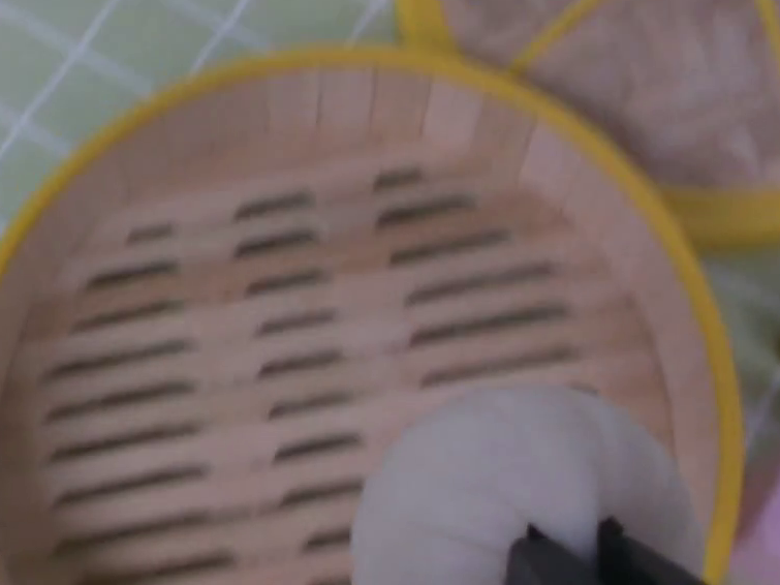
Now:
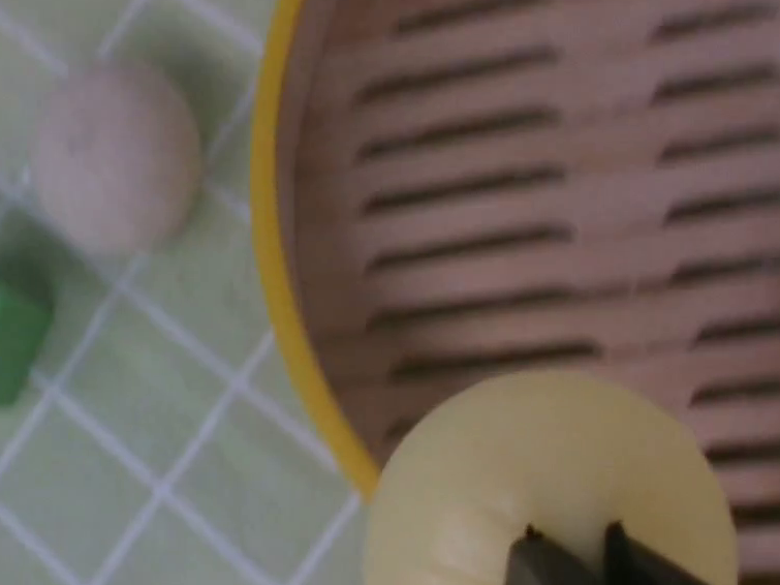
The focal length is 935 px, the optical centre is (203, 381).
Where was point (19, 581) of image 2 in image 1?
out of view
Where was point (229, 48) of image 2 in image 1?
out of view
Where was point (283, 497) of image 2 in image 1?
out of view
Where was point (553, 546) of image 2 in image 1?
on the gripper
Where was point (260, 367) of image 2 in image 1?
out of view
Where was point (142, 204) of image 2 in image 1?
out of view
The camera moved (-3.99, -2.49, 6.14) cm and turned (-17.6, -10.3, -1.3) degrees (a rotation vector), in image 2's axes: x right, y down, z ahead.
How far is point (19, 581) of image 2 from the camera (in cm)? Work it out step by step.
Same point in image 1: out of view, so can't triangulate
Depth by eye ≈ 31.1 cm
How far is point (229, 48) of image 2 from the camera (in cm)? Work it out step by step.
Same point in image 1: out of view, so can't triangulate
Depth by eye ≈ 29.4 cm
